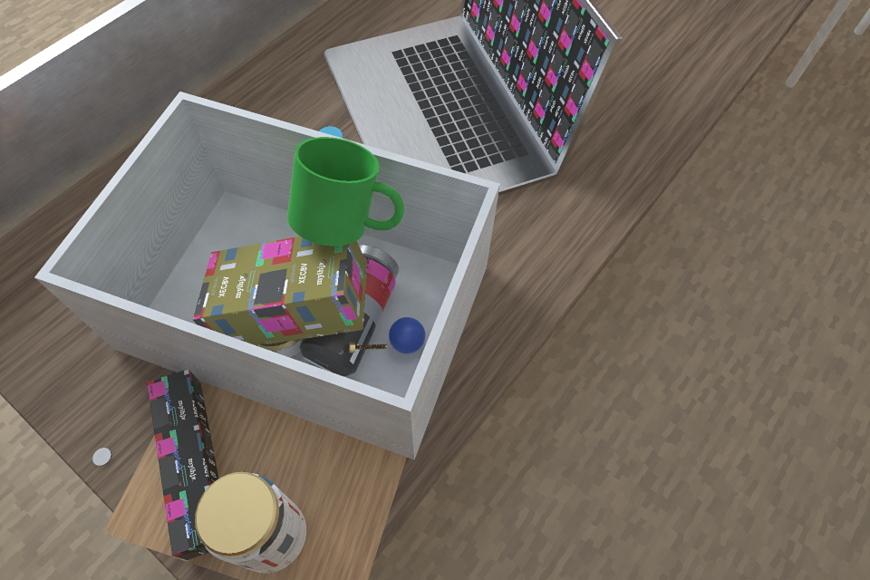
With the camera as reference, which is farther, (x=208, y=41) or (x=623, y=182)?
(x=208, y=41)

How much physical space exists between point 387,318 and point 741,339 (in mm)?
1088

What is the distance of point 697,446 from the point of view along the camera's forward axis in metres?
1.364

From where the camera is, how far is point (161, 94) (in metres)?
0.914

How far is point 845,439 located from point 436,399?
115.2 cm

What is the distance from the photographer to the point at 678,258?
1599 mm

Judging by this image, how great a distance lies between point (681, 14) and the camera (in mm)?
1035

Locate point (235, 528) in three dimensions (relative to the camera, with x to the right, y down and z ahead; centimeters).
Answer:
(-16.4, 19.6, 50.9)

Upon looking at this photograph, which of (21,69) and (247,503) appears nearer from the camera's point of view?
(247,503)

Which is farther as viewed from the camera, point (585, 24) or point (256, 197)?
point (256, 197)

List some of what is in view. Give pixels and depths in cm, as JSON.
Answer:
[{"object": "coin", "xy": [101, 457], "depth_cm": 67.0}, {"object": "ball", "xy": [407, 335], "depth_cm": 69.8}]

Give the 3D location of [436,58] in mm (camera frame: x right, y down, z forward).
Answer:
(2, -359, 959)

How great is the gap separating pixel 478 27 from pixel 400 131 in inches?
8.92

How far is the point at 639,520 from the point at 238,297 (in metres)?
1.020

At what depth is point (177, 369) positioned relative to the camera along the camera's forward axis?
0.705m

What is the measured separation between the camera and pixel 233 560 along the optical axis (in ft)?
1.687

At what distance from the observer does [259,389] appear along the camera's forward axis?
0.647 meters

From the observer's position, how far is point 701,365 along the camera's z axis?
57.32 inches
